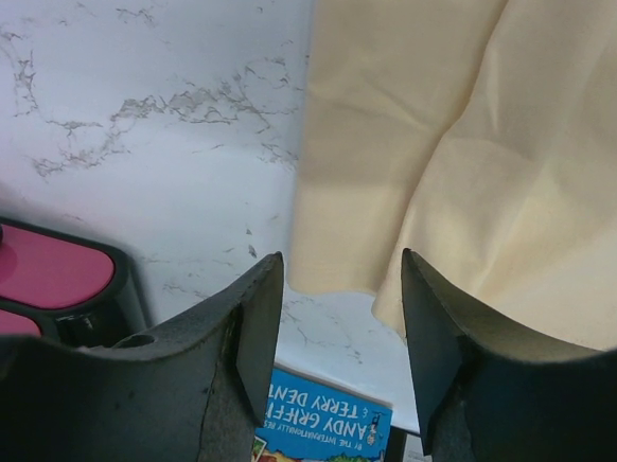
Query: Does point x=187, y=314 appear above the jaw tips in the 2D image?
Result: No.
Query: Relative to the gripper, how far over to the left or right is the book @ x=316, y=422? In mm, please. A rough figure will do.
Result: Left: 19 mm.
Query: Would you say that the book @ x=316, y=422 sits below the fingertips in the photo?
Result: Yes.
